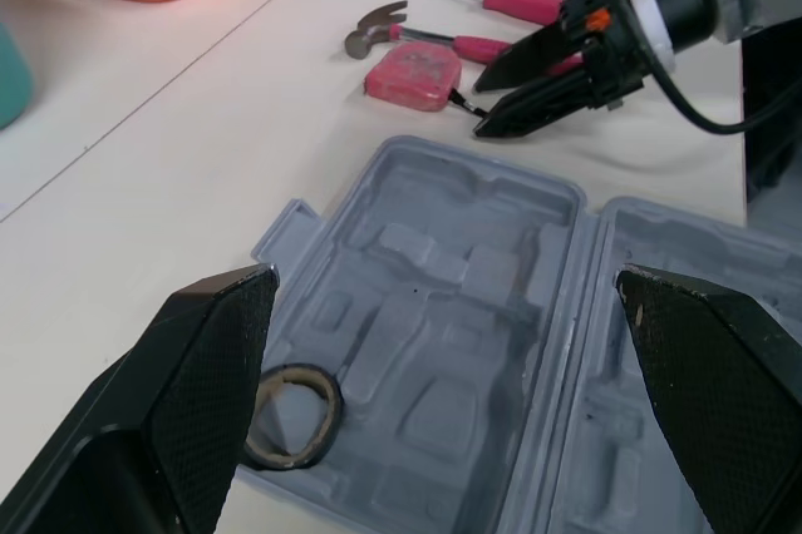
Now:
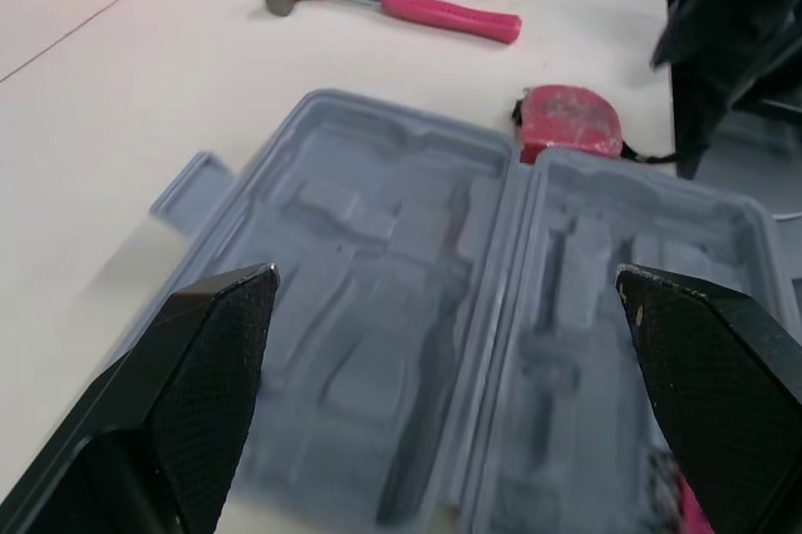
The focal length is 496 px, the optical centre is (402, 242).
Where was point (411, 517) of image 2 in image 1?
out of view
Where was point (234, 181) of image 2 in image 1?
[321, 225]
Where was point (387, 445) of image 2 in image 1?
[459, 482]
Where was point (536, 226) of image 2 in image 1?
[603, 275]
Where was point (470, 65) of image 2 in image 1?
hidden
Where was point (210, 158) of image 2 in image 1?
[301, 205]
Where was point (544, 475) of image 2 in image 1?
[608, 522]
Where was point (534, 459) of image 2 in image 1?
[598, 505]
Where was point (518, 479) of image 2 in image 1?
[583, 524]
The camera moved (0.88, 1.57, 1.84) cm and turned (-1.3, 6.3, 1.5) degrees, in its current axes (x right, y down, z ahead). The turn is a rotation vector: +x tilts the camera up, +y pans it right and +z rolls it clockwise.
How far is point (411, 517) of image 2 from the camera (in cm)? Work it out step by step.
Same point in image 1: out of view, so can't triangulate
Depth by eye ≈ 15.6 cm
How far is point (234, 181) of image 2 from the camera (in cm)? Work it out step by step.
Same point in image 1: (321, 225)
Lens distortion: small
Corrected for the turn = (321, 225) rotated by (1.3, -6.3, -1.5) degrees = (263, 216)
Parallax in y = 216 - 181 = 35 px
Pixels from centre = 216 - 242 = -26 px
Depth = (focal length × move down - pixels from centre × move ahead) / parallax = (496 × 1.57 - (-26) × 1.84) / 35 = (778.72 - (-47.84)) / 35 = 826.56 / 35 = 23.6 cm
